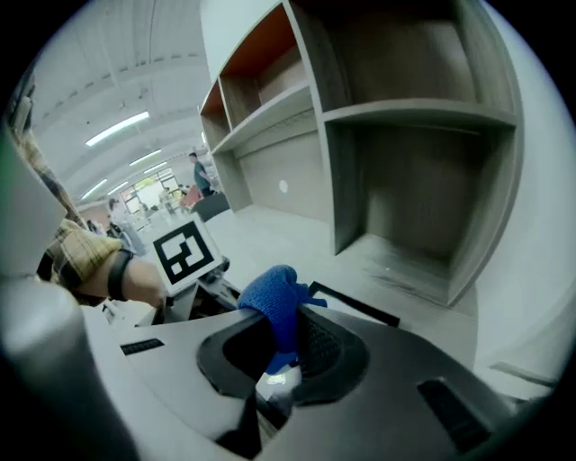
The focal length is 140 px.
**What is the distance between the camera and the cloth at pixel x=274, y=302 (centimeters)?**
8.6 centimeters

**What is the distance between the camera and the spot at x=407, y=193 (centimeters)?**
22.8 centimeters

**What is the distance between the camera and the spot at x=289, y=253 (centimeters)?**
34.4 centimeters

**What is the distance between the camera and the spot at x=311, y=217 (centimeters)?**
49.2 centimeters

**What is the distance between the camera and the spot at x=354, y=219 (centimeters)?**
32.3 centimeters

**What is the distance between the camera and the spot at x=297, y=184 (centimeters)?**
46.4 centimeters

